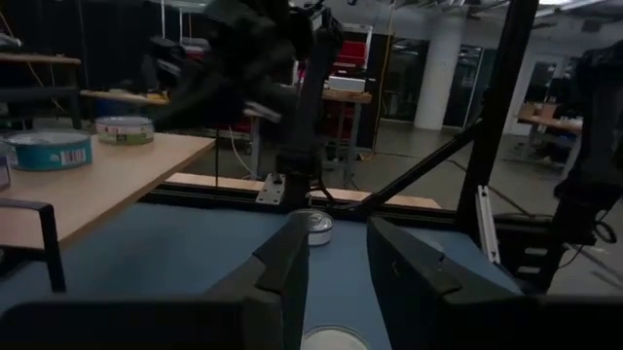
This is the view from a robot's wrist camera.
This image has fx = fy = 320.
In camera coordinates, the point at <525, 34> has a depth of 1.7 feet.
Of the pair the point at <147, 260> and the point at <420, 80>, the one farther out is the point at <420, 80>.
The distance separating the point at <147, 260> and the point at <525, 34> is roughly 2.3 feet.
The point at <41, 59> lies at roughly 10.3 feet from the camera.
From where the picture was taken, the point at <311, 142> is about 2.0 feet away.
